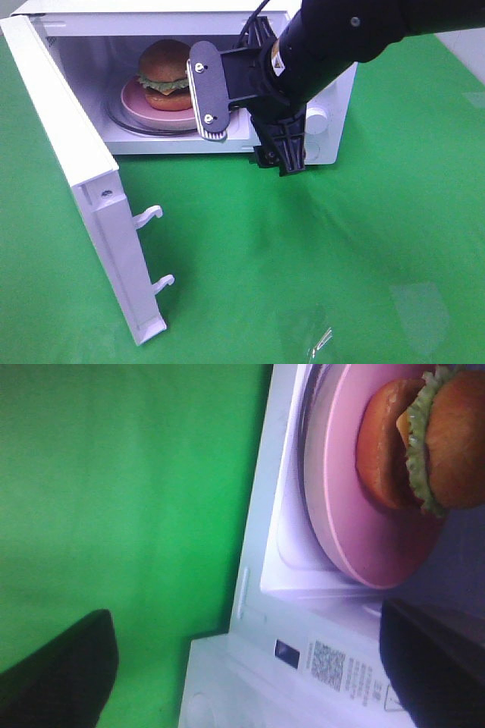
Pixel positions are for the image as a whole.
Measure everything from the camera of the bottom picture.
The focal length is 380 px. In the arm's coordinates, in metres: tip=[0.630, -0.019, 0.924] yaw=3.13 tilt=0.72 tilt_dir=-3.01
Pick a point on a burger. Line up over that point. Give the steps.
Burger: at (424, 440)
Spot straight below the gripper: (70, 530)
Gap right in the image ≈ 0.193 m
Gap up in the image ≈ 0.055 m
Image right, in the arm's axes = (cos(yaw), sin(yaw)) = (cos(3.13), sin(3.13)) = (-1.000, 0.012)
Image up, in the arm's axes = (-sin(yaw), cos(yaw)) = (-0.012, -1.000)
Move = gap right × image right + gap up × image up = 0.193 × (-1.000, 0.012) + 0.055 × (-0.012, -1.000) = (-0.194, -0.053) m
Target = tip + move = (0.630, -0.019) + (-0.194, -0.053) = (0.436, -0.072) m
Distance to move = √((-0.194)² + (-0.053)²) = 0.201 m
Lined up to begin with (within 0.02 m)? 0.201 ≥ 0.02, so no
